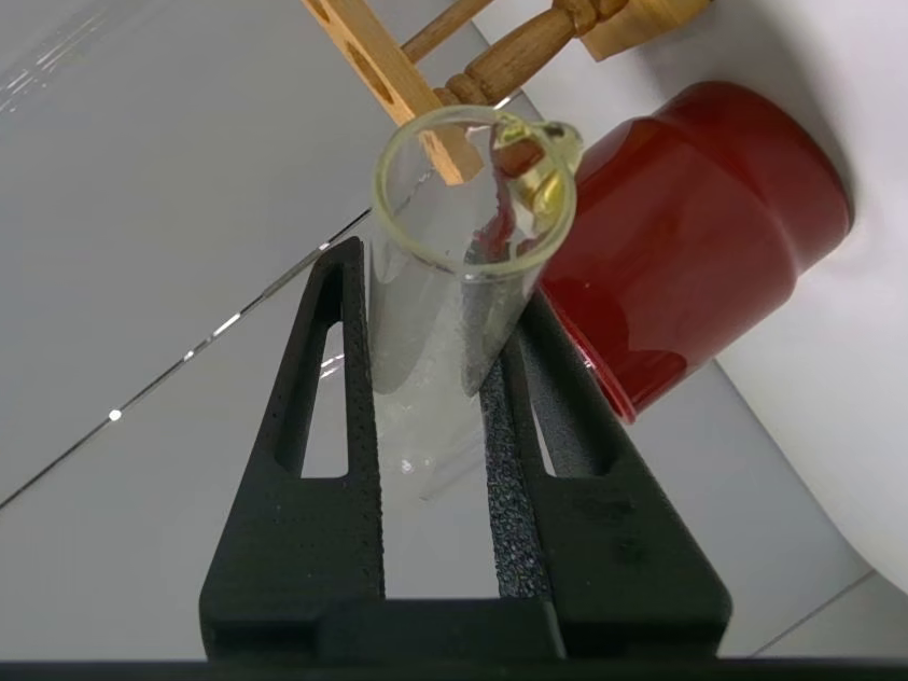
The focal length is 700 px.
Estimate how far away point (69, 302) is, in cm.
42.4
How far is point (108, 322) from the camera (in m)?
0.427
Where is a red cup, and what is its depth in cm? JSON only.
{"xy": [714, 208], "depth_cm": 20.0}
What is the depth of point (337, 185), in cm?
41.8
